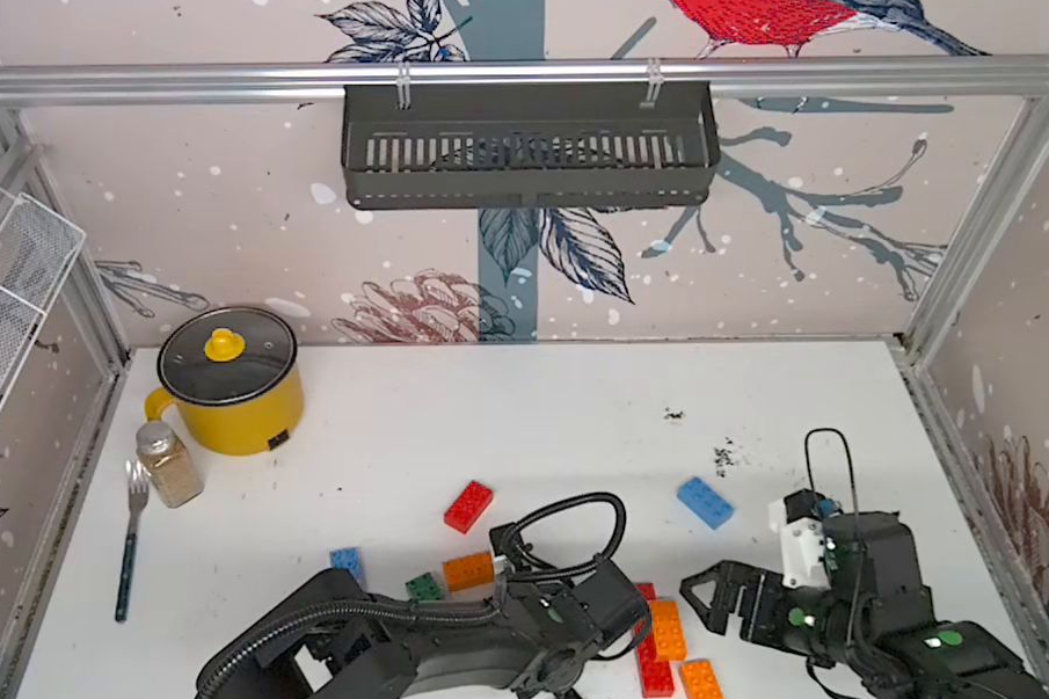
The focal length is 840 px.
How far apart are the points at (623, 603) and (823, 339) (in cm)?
71.0
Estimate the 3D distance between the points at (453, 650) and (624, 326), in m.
0.78
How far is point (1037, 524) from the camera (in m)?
1.00
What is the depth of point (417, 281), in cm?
119.6
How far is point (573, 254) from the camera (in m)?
1.17
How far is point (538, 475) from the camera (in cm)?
107.9
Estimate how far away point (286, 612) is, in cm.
53.6
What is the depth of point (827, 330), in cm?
126.3
